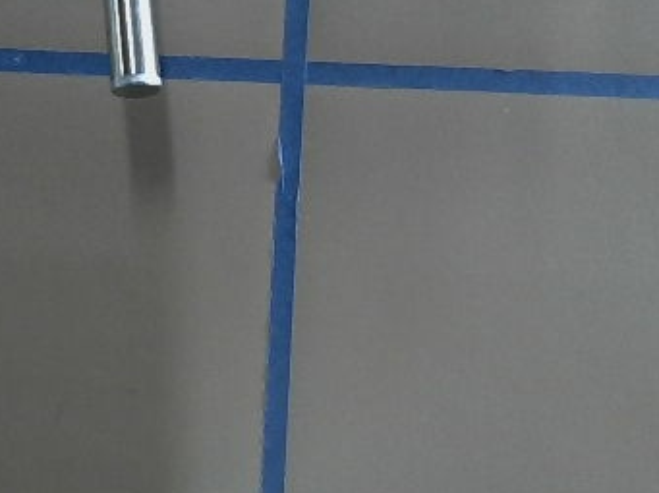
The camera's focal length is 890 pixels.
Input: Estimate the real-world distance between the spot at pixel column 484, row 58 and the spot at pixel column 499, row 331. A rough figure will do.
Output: 115 millimetres
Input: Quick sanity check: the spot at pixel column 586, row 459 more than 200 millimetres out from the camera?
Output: yes
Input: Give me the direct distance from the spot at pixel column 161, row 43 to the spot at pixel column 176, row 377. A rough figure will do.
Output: 142 millimetres
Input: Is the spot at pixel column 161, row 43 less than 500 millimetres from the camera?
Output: yes
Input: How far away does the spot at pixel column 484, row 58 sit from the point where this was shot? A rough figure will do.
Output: 380 millimetres
